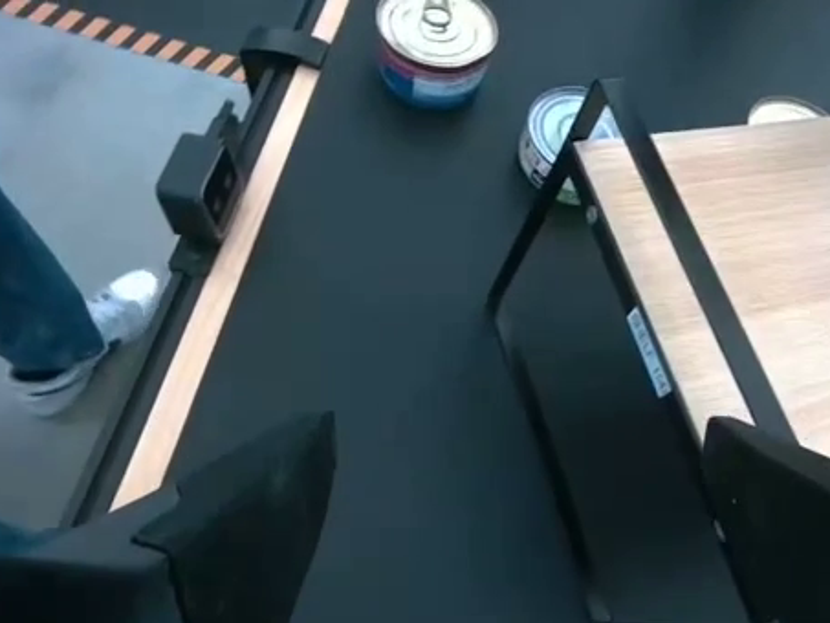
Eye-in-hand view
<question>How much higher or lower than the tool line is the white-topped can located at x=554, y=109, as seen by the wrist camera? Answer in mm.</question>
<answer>up: 57 mm</answer>
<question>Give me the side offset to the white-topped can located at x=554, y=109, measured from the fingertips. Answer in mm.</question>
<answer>right: 49 mm</answer>
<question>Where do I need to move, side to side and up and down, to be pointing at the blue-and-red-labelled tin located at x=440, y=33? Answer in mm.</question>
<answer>left: 32 mm; up: 107 mm</answer>
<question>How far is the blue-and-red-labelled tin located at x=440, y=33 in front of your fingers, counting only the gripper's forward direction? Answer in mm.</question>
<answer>370 mm</answer>
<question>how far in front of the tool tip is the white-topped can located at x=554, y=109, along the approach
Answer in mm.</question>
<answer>354 mm</answer>
